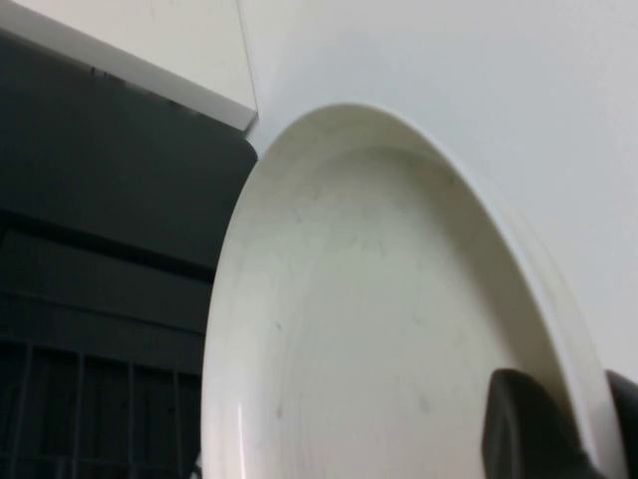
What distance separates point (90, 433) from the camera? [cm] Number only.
32.6
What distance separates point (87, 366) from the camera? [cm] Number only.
35.3
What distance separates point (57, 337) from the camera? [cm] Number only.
35.2
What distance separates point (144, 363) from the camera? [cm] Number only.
37.0
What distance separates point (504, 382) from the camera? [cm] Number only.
10.9
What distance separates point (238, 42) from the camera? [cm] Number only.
83.2
